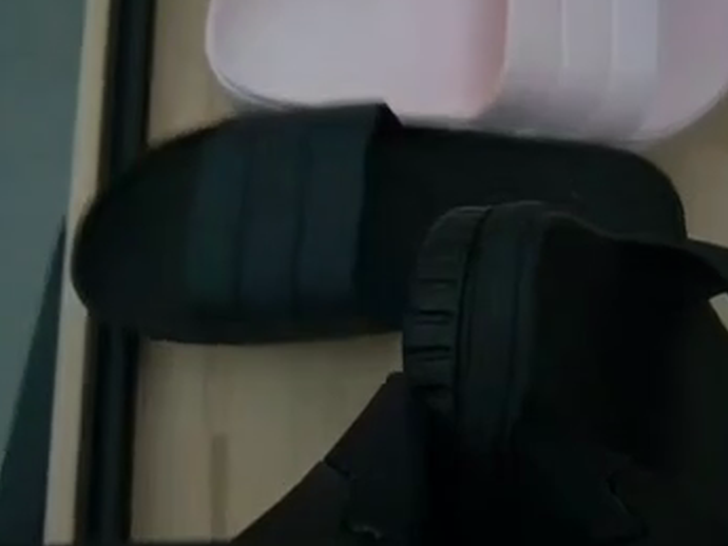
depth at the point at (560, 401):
10.0 cm
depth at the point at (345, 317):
25.4 cm
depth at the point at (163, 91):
35.8 cm
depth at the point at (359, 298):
25.6 cm
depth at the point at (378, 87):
30.2 cm
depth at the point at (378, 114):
27.6 cm
